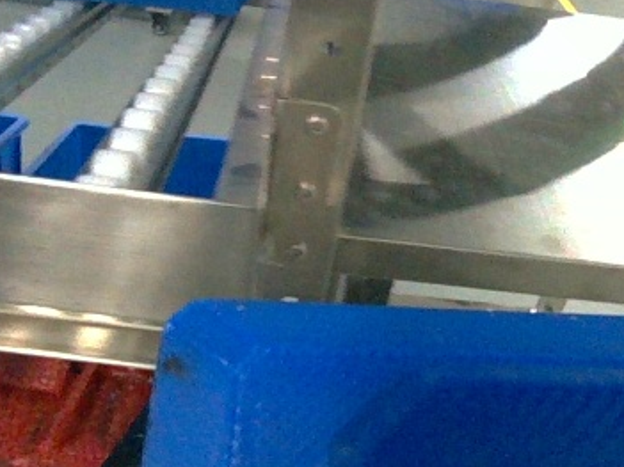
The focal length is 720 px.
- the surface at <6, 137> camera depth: 1.286 m
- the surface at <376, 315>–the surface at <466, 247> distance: 0.431 m
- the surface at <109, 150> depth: 0.415 m
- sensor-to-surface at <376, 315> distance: 0.121 m
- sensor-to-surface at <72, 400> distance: 0.832 m
